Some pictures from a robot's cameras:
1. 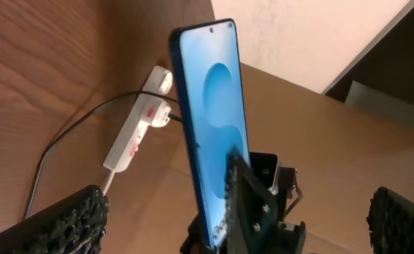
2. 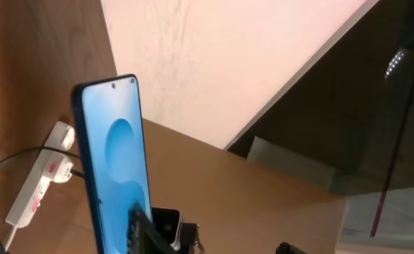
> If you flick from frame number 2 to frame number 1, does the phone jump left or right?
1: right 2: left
1
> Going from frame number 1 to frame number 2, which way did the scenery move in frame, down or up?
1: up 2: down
2
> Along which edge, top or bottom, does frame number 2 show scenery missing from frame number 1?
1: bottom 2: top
2
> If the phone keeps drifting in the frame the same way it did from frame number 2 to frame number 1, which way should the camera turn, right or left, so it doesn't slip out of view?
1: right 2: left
1
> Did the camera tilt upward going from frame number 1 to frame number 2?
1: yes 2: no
1
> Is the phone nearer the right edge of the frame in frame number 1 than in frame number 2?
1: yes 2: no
1
